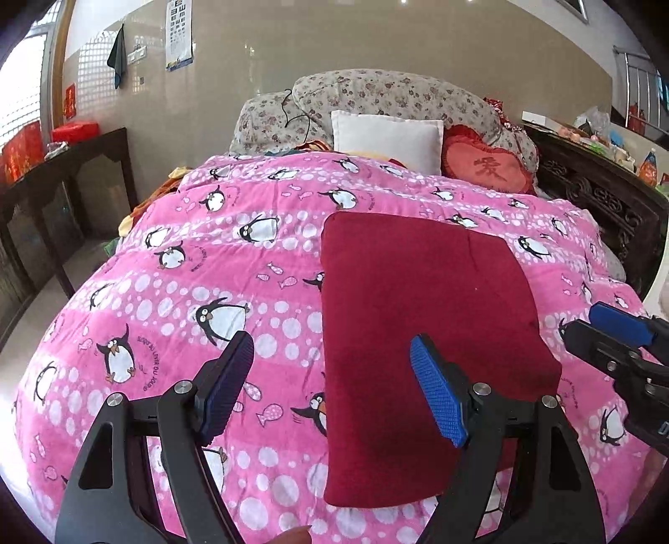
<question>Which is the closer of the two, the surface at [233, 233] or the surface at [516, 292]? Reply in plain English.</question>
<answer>Closer: the surface at [516, 292]</answer>
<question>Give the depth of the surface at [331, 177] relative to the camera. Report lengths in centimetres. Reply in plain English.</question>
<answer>38.2 centimetres.</answer>
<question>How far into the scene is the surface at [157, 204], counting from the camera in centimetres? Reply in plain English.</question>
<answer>Maybe 38.1 centimetres.</answer>
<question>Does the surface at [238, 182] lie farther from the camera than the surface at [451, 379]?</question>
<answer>Yes</answer>
